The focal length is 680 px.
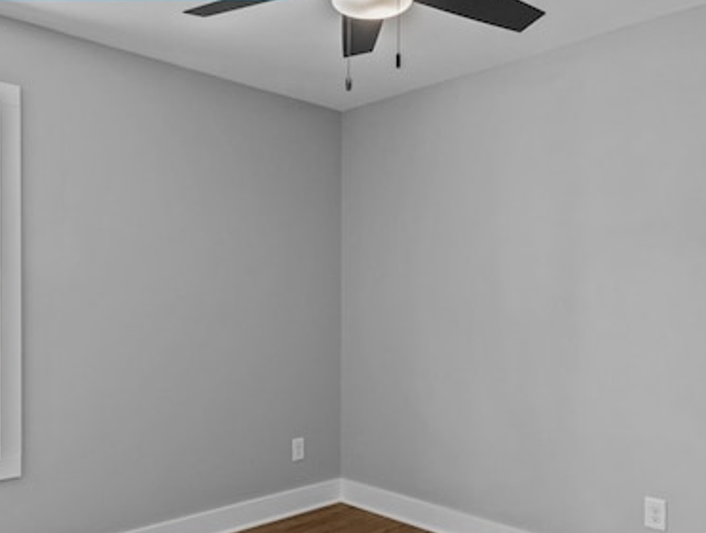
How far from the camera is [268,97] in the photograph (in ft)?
13.2

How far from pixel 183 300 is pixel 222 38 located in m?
1.29

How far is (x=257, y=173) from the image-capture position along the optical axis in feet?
12.9

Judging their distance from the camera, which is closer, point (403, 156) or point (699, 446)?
point (699, 446)

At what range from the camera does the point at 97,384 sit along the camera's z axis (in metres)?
3.15

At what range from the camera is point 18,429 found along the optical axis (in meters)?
2.84

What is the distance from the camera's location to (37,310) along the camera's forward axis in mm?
2973

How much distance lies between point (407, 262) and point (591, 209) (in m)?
1.11

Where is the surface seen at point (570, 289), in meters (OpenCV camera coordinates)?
(1.03, 0.12, 3.33)

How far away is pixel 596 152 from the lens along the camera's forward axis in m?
3.28

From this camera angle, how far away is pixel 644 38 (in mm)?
3161

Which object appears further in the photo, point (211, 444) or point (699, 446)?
point (211, 444)

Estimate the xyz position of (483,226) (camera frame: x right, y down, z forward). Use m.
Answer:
(0.68, -0.20, 3.69)

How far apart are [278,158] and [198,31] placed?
101cm

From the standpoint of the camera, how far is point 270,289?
13.0ft

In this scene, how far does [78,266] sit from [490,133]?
2.17 m

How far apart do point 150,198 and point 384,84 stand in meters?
1.43

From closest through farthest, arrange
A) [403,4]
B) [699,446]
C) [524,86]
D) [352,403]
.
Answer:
[403,4] < [699,446] < [524,86] < [352,403]

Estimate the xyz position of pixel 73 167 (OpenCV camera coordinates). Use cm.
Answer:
(-130, -45, 314)

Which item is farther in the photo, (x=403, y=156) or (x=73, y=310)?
(x=403, y=156)

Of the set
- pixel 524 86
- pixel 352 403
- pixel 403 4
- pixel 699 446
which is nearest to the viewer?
pixel 403 4

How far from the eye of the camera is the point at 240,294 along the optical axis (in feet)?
12.4

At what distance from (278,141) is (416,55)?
970 millimetres
